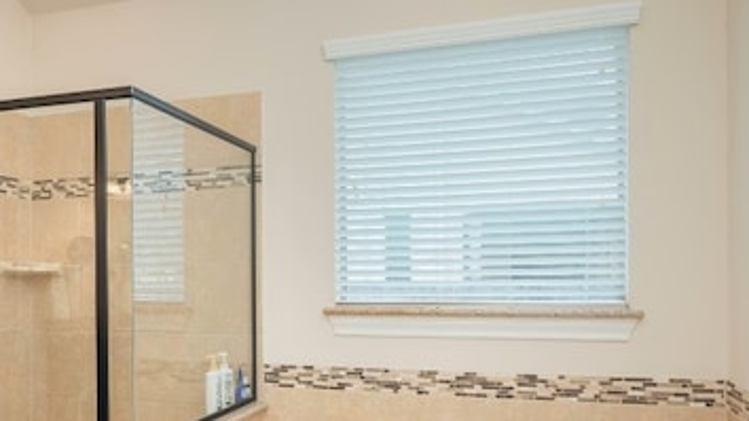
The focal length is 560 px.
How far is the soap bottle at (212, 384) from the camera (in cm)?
214.3
